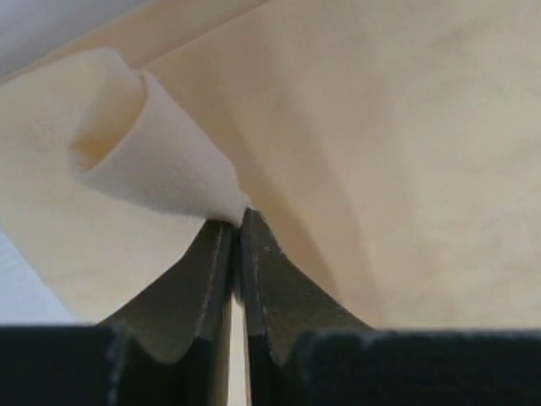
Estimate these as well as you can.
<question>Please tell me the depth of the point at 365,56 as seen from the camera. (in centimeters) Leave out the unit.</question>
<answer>18.9</answer>
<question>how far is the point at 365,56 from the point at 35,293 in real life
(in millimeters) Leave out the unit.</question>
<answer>145</answer>
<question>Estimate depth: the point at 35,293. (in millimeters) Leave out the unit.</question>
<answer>214</answer>
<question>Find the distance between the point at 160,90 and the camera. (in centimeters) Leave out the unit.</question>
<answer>13.6</answer>
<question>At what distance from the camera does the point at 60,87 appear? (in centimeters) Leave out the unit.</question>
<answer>17.7</answer>
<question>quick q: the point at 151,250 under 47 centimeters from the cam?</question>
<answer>yes</answer>
